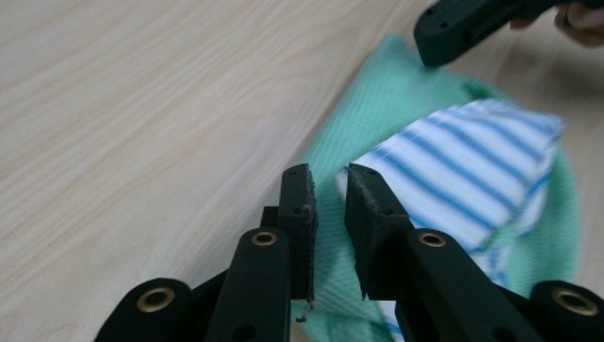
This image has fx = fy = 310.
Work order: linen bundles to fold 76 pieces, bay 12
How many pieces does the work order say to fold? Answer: The work order says to fold 76 pieces.
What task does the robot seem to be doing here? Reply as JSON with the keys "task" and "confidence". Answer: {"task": "handling or folding cloths on a table", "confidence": "medium"}
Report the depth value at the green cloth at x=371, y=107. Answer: The depth is 14.9 centimetres.
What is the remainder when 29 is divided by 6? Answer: The remainder is 5.
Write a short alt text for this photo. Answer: Black gripper jaws reach over fabric lying on a pale wood-grain surface.
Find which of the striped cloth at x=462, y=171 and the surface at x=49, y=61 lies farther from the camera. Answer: It would be the surface at x=49, y=61.
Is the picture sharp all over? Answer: No, the image is rather soft, and the background looks blurry.
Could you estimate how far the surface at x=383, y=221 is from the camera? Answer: 7.4 centimetres from the camera.
